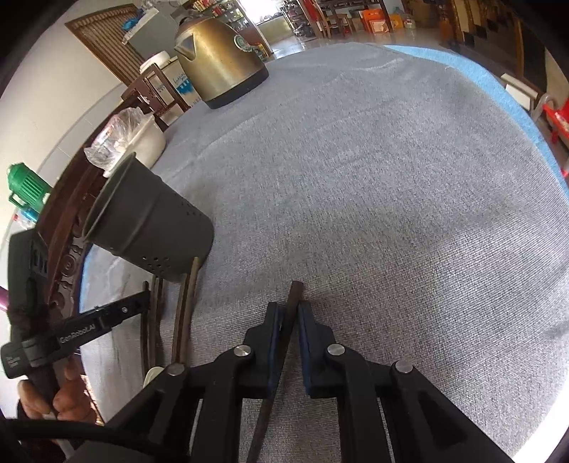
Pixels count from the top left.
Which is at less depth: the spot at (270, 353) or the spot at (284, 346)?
spot at (270, 353)
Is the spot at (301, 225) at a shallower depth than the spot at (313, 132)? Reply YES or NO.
YES
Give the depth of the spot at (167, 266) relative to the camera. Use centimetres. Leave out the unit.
16.0
